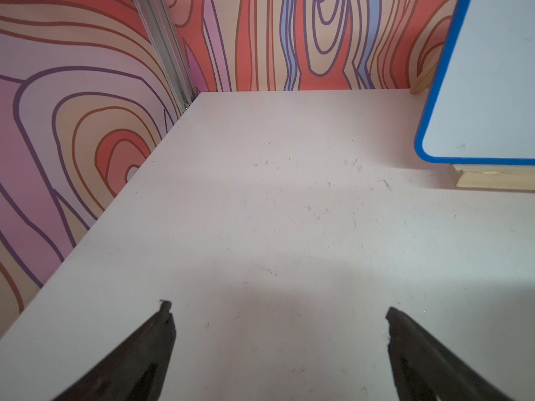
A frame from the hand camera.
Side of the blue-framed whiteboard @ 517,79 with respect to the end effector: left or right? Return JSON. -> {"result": "right"}
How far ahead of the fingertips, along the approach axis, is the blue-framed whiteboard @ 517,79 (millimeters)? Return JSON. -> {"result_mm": 105}
